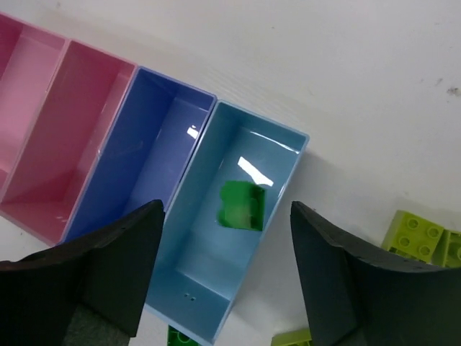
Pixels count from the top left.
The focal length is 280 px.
How far must the end effector move forward until its tips are level with the yellow-green lego @ (447, 254)?

0.012 m

On which side, left or right, of the fingers is the adjoining pink bin @ (91, 79)?

left

How far is it, along the gripper's heading, from the fingertips to the green lego @ (412, 237)?

0.025 m

Operator check: the green lego @ (412, 237) left or right of TCP?

right

Going 0.3 m along the direction the fingers point: short of the adjoining pink bin @ (91, 79) still? (yes/no)

no

Need the left-right offset of the yellow-green lego @ (447, 254) wrt the fingertips.

right 0.173 m

